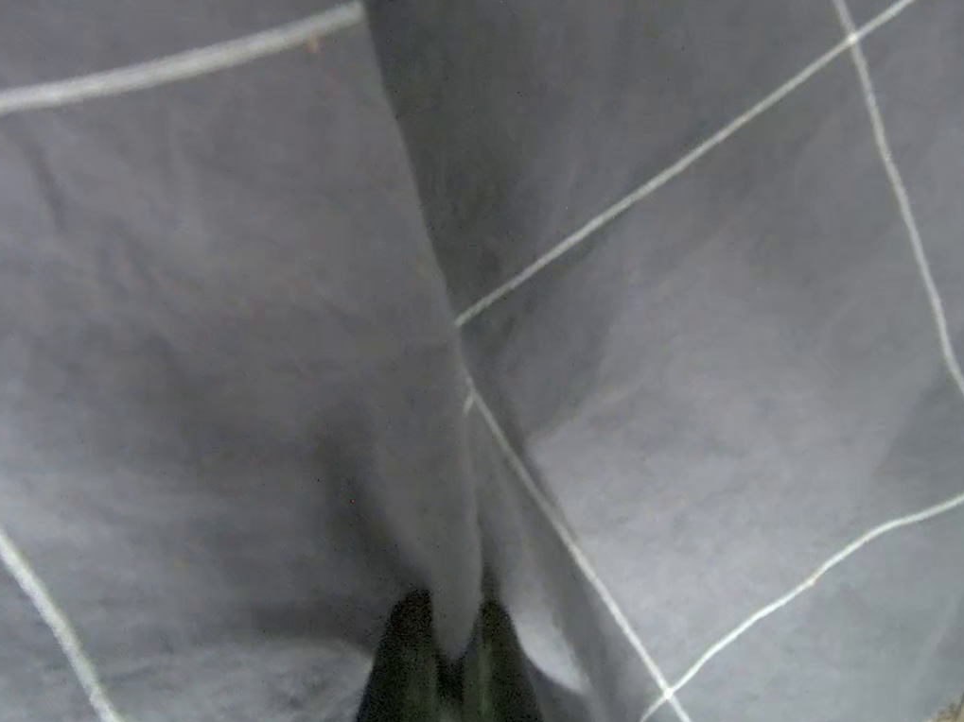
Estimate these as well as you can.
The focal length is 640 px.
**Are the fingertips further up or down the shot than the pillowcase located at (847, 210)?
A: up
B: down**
B: down

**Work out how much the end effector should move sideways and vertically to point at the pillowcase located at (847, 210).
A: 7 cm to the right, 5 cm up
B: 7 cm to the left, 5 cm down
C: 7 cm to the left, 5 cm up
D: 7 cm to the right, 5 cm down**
A: 7 cm to the right, 5 cm up

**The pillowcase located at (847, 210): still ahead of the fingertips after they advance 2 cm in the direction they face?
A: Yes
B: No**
A: Yes

